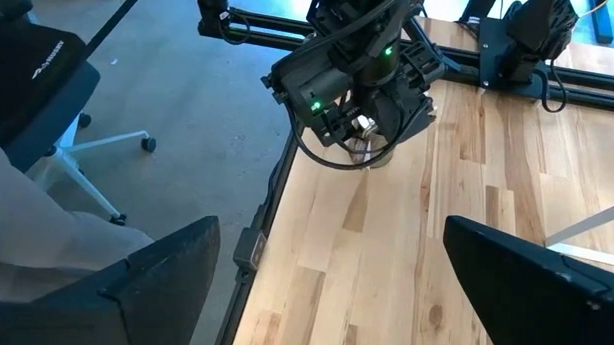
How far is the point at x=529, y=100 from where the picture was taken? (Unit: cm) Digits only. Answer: 62.3
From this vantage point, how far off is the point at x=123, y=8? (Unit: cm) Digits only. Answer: 217.1
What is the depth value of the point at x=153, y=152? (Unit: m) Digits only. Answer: 1.579
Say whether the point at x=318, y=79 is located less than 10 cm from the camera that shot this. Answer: No
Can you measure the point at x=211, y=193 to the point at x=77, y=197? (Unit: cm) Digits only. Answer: 59.0
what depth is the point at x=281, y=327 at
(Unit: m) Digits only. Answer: 0.426
